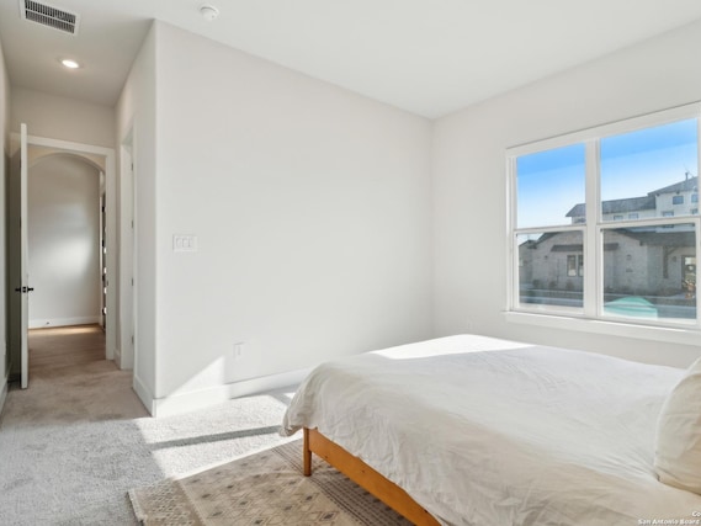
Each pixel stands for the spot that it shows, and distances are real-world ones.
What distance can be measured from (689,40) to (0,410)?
5489 mm

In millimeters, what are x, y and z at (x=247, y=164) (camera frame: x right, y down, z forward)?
(-842, -801, 3227)

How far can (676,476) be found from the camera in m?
0.96

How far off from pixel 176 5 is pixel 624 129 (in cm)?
341

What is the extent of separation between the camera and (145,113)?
3036 millimetres

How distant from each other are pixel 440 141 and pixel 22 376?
15.1 ft

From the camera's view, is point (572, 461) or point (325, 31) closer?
point (572, 461)

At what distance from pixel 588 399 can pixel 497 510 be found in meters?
0.69

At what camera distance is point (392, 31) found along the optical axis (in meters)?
2.93

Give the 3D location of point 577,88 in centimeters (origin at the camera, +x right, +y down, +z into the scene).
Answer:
(194, -150, 340)

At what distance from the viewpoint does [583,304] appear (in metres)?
3.46

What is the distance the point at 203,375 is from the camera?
9.80 feet

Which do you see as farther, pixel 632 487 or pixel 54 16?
pixel 54 16

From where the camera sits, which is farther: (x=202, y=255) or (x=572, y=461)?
(x=202, y=255)

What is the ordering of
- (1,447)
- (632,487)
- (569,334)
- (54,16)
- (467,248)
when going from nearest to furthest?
(632,487) < (1,447) < (54,16) < (569,334) < (467,248)

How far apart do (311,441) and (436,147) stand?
365 centimetres

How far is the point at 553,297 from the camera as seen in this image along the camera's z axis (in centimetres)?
370

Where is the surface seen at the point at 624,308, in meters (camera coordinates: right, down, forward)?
(2.23, 0.37, 3.24)

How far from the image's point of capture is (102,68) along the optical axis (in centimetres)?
348

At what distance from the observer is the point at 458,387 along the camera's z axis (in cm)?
164

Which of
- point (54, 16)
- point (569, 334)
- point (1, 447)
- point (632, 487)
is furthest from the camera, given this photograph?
point (569, 334)

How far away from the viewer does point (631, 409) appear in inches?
55.6

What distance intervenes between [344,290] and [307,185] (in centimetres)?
105
